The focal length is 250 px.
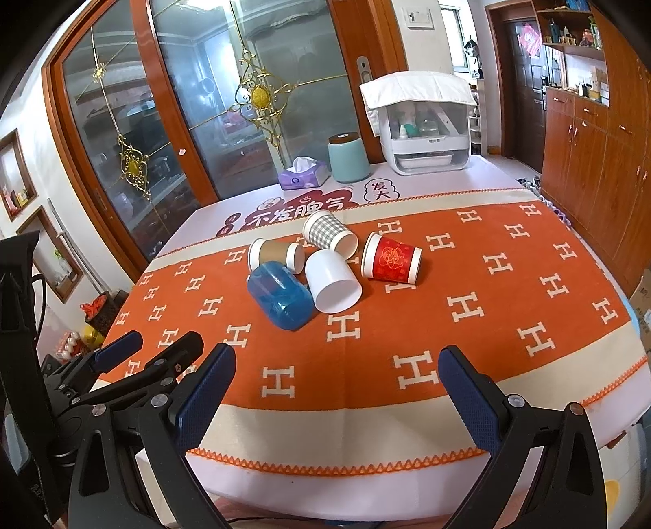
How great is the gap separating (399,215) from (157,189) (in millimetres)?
1110

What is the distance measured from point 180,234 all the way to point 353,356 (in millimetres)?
783

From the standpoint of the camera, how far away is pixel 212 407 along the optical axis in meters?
0.085

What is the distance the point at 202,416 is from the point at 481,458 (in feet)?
0.853

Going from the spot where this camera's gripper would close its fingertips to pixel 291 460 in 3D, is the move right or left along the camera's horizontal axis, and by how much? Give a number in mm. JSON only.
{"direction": "left", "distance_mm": 51}

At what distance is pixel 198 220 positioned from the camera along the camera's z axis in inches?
31.44

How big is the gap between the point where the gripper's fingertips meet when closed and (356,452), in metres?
0.171

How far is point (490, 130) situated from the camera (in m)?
2.497

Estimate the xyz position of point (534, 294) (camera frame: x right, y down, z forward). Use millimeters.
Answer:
(301, 23, 291)

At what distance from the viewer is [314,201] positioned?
652mm

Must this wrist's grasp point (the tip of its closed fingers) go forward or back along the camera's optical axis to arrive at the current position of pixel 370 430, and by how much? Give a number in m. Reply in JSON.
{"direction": "forward", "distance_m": 0.104}

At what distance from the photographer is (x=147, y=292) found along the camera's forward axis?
0.544 meters

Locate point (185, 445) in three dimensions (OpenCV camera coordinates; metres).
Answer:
(-0.052, 0.057, 0.060)

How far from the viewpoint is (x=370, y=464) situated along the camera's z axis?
0.205 meters

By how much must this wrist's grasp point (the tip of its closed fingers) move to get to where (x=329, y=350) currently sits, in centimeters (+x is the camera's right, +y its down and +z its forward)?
(-1.0, 5.6, 19.2)

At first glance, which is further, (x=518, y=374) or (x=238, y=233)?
(x=238, y=233)

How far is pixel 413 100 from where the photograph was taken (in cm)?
47.8

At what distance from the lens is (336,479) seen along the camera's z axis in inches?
7.83

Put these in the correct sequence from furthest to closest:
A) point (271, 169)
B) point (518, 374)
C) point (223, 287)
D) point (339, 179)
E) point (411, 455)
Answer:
point (271, 169), point (339, 179), point (223, 287), point (518, 374), point (411, 455)

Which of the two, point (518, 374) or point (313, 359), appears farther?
point (313, 359)

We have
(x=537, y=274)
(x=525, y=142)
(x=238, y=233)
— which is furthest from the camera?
(x=525, y=142)

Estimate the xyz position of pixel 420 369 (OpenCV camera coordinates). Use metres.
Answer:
(0.100, 0.106, 0.272)

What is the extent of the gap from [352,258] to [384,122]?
0.407 metres

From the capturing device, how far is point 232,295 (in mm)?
446

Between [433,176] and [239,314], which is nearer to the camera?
[239,314]

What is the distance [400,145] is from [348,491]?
714 mm

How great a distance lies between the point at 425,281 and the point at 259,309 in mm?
272
